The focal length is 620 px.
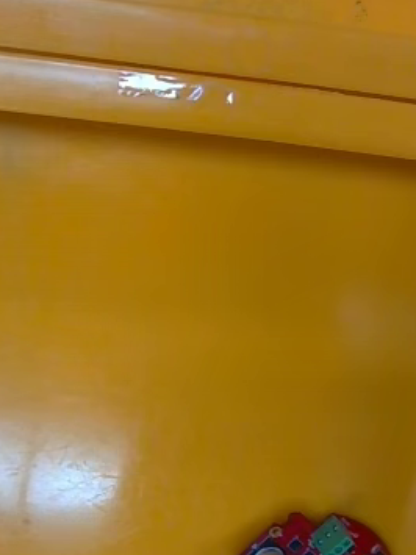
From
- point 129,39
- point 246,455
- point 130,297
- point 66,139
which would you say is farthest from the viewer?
point 246,455

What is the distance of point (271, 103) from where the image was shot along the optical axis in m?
0.169

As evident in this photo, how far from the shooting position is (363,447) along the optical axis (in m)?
0.281

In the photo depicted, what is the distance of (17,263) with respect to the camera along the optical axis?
247 millimetres

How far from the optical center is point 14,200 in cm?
23.9

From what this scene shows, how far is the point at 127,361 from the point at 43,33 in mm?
141

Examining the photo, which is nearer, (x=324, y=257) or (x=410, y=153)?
(x=410, y=153)

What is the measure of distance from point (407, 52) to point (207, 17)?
5.4 centimetres

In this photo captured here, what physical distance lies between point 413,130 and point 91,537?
0.235 metres

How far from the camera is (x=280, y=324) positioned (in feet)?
0.852

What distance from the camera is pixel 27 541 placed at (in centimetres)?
29.2

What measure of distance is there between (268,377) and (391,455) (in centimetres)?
7.4

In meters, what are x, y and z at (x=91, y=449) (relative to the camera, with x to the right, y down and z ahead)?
(-0.053, 0.078, 0.276)

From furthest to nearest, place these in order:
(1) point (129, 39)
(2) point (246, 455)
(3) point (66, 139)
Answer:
1. (2) point (246, 455)
2. (3) point (66, 139)
3. (1) point (129, 39)

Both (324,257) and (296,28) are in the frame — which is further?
(324,257)

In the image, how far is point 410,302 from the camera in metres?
0.258

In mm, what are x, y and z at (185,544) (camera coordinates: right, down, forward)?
(-11, 132, 296)

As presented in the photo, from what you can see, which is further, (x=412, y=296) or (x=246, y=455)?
(x=246, y=455)

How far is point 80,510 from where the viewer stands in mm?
287

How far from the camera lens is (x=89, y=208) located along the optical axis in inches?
9.50

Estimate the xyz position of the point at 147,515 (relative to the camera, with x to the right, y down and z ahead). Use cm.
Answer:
(-2.9, 11.4, 28.9)

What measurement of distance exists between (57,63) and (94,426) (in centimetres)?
16.3

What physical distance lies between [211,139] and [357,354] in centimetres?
11.1
